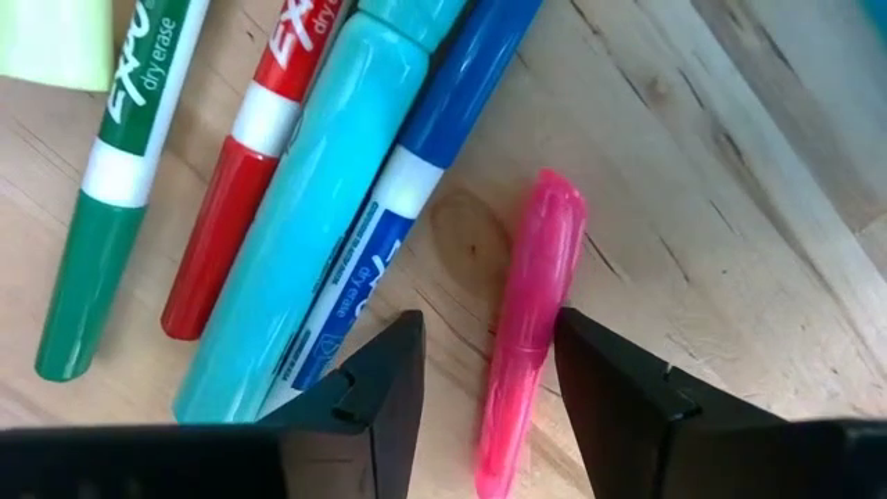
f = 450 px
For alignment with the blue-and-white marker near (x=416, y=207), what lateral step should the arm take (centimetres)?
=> Left: 1.6cm
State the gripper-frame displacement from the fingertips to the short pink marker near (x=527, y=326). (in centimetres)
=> Right: 0.7cm; up: 0.6cm; back: 1.0cm
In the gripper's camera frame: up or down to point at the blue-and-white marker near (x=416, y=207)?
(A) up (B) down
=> A
